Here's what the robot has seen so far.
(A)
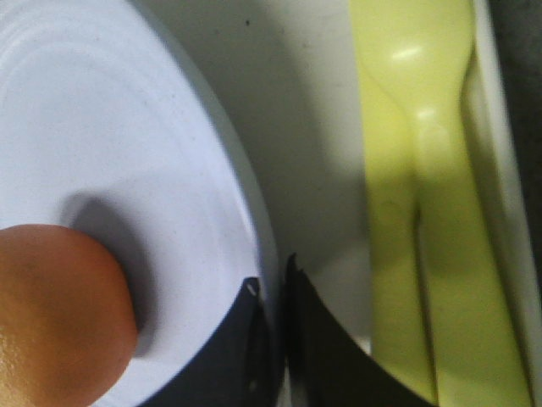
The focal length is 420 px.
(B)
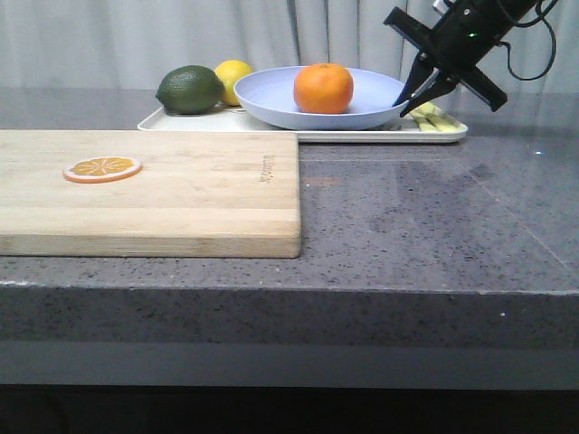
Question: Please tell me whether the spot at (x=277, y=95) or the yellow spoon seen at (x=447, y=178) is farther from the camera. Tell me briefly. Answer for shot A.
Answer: The more distant is the spot at (x=277, y=95).

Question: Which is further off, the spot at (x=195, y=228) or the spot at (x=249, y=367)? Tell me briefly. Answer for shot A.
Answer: I'd go with the spot at (x=195, y=228).

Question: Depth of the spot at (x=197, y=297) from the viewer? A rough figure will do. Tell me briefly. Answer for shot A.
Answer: 155 mm from the camera.

